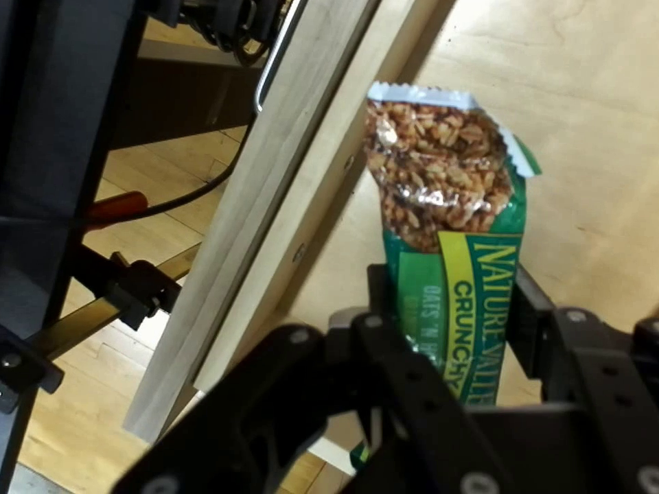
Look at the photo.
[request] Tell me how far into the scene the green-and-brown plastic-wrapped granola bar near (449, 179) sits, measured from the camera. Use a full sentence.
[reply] Looking through the camera, the green-and-brown plastic-wrapped granola bar near (449, 179) is about 13.3 cm away.
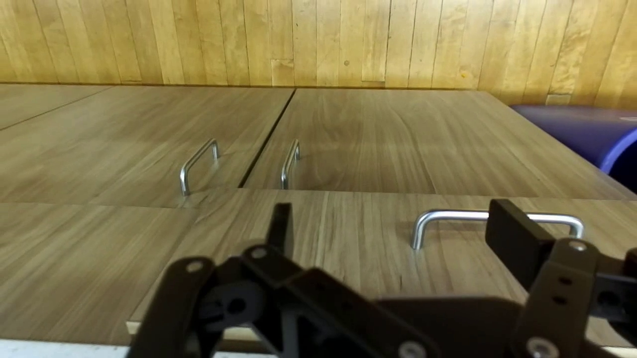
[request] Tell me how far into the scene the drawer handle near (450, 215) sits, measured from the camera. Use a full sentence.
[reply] Looking through the camera, the drawer handle near (450, 215) is about 25.2 cm away.
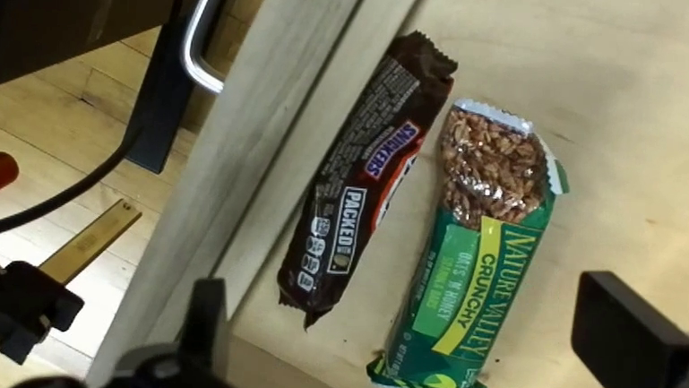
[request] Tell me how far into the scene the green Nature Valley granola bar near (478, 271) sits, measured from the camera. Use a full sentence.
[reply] Looking through the camera, the green Nature Valley granola bar near (478, 271) is about 27.2 cm away.
